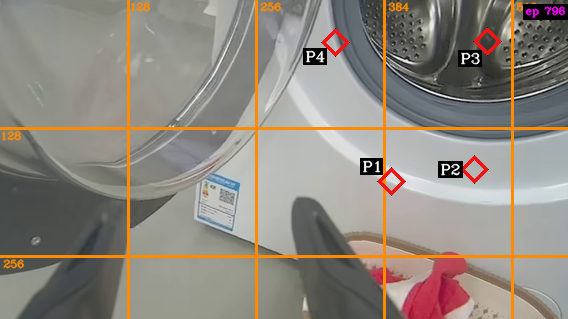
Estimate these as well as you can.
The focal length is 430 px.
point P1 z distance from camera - 23.3 in
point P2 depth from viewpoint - 22.3 in
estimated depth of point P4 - 20.9 in
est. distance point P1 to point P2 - 3.8 in
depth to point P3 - 30.6 in
